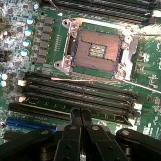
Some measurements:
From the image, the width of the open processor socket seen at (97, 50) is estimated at 5.9 cm.
